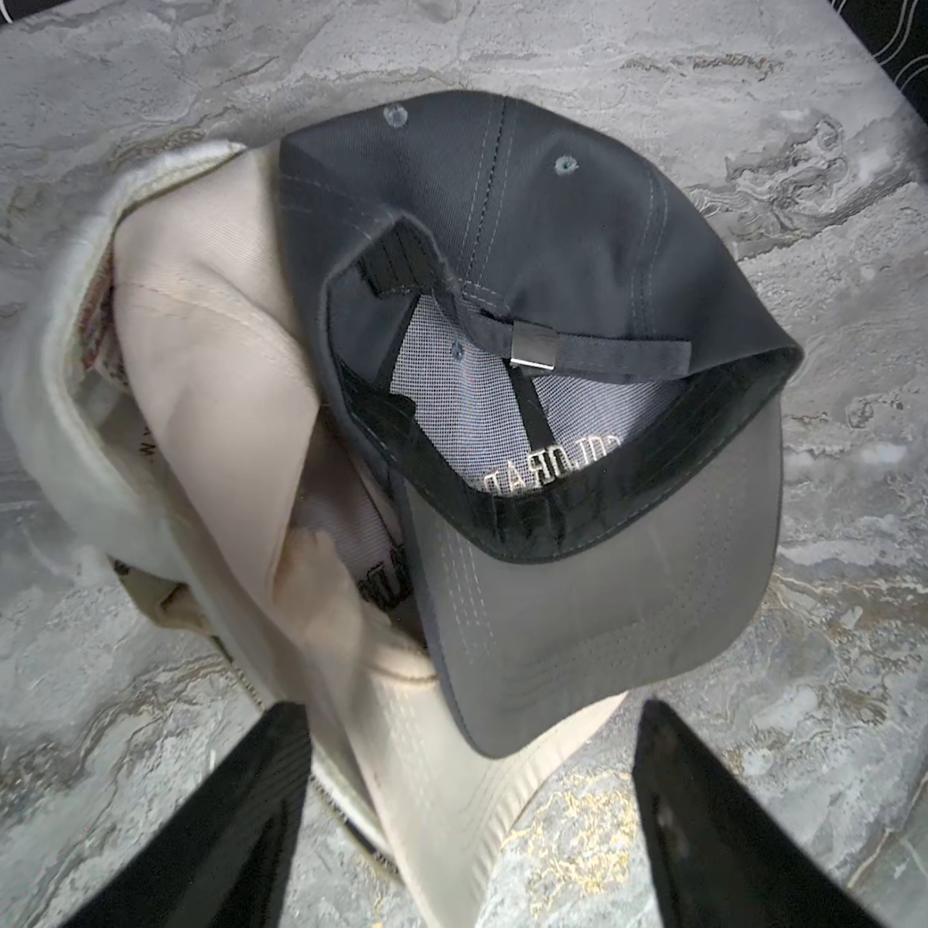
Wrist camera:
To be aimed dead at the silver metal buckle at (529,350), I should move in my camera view up.
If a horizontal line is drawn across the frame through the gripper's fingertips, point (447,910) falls below it.
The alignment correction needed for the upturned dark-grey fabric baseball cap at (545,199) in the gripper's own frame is 0.03 m to the right and 0.07 m up.
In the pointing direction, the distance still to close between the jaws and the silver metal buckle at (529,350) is 0.16 m.
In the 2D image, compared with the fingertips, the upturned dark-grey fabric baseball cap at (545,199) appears higher.
